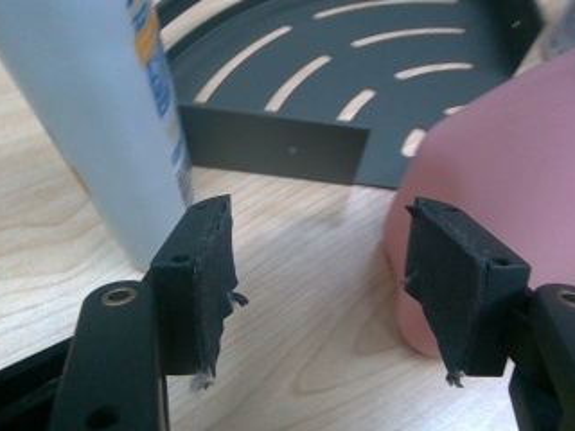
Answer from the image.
farther one between the surface at (x=527, y=216) and the surface at (x=274, y=248):
surface at (x=274, y=248)
deeper of the surface at (x=65, y=31) and the surface at (x=137, y=164):
surface at (x=137, y=164)
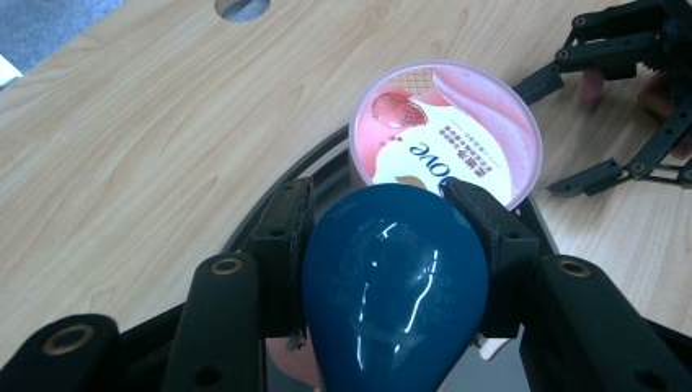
farther one between the surface at (x=309, y=172) and the surface at (x=278, y=214):
surface at (x=309, y=172)
deeper of the surface at (x=195, y=111) and the surface at (x=655, y=157):
surface at (x=195, y=111)
